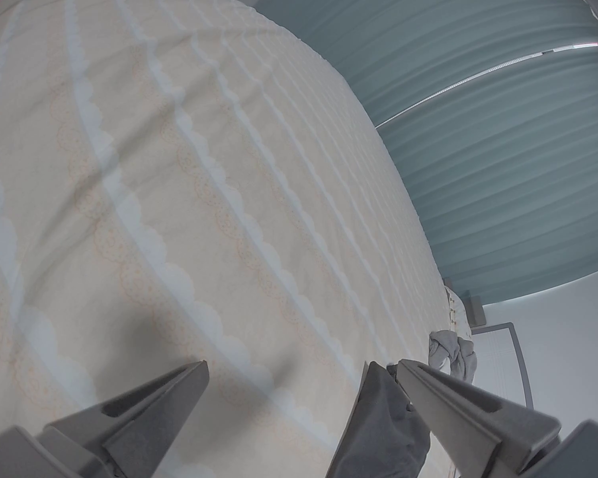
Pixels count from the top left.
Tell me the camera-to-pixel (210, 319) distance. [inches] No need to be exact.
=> About 5 inches from the camera.
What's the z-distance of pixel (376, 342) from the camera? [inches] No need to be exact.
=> Around 10 inches.
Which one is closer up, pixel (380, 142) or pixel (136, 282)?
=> Pixel (136, 282) is nearer.
